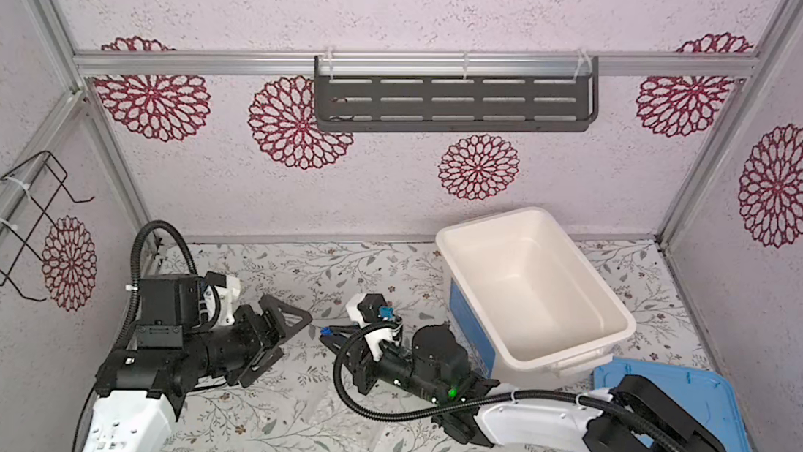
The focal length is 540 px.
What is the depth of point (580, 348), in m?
0.85
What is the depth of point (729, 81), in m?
1.00
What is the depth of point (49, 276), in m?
0.92
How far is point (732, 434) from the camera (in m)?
0.94
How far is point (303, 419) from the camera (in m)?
0.96
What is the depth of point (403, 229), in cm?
126.6
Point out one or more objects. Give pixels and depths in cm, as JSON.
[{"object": "white plastic bin", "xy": [534, 311], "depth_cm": 111.7}]
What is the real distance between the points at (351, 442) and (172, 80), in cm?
72.4
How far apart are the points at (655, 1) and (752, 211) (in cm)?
42.3
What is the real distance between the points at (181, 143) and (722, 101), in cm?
104.7
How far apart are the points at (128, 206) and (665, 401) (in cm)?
108.6
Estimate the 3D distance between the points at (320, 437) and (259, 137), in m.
0.59
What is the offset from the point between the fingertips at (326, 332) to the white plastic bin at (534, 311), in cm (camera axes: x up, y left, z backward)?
2.1, -39.5, -29.5
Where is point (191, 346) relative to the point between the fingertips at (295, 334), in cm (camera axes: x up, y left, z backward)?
-0.2, 9.5, 14.7
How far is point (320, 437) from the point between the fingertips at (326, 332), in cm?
22.1
